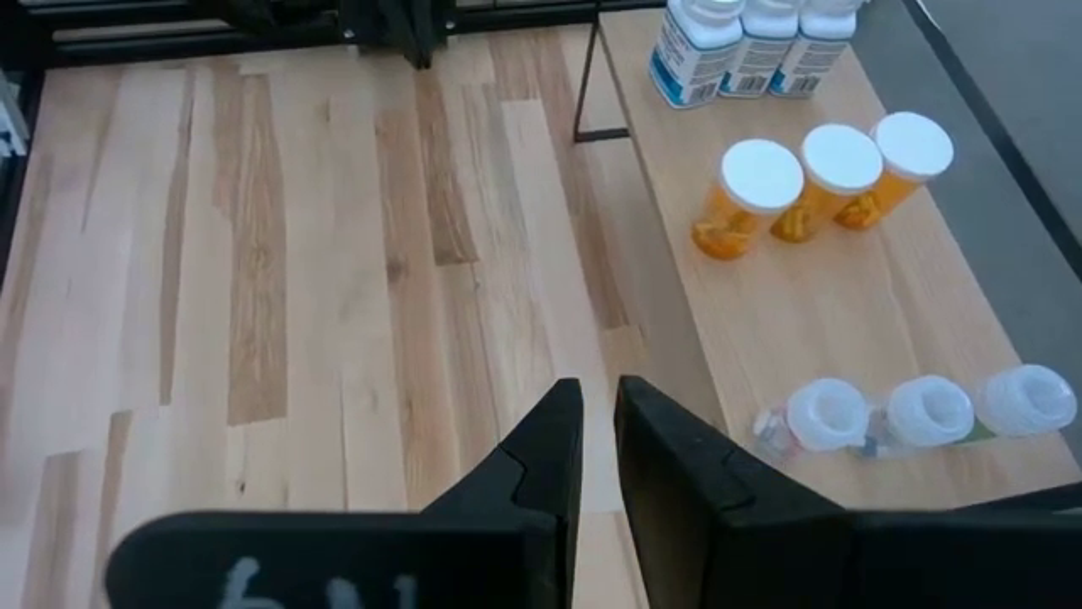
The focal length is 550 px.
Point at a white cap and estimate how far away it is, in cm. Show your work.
Position in the image: (761, 175)
Edge pixels: (732, 147), (790, 205)
Apparent span = √((790 − 732)² + (205 − 147)²) = 82 px
Actual span ≈ 4.6 cm
Distance = focal length × actual span / apparent span = 550 × 4.6 / 82 = 30.9 cm
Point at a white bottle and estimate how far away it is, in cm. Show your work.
Position in the image: (697, 41)
Edge pixels: (660, 39), (731, 61)
Apparent span = √((731 − 660)² + (61 − 39)²) = 74 px
Actual span ≈ 5.2 cm
Distance = focal length × actual span / apparent span = 550 × 5.2 / 74 = 38.6 cm
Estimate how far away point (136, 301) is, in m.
0.47
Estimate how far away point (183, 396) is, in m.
0.44
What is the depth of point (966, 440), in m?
0.31
